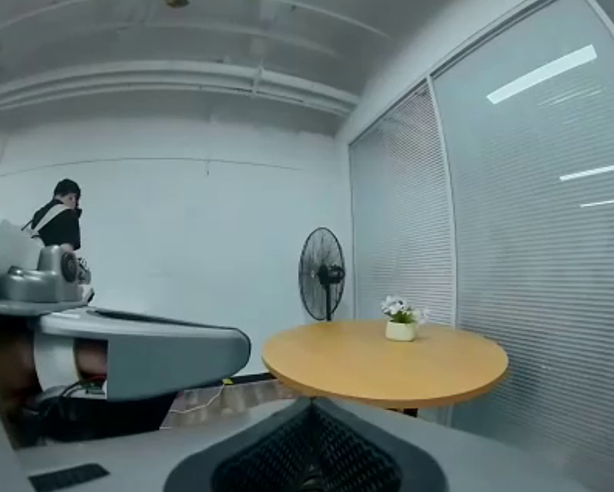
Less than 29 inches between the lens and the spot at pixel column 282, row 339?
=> No.
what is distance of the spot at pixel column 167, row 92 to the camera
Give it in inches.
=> 79.5 inches.
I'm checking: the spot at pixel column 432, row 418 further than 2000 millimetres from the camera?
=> No.
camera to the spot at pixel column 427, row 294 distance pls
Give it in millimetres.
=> 1373 millimetres.
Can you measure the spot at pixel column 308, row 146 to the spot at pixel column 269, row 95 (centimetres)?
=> 66.9 centimetres.
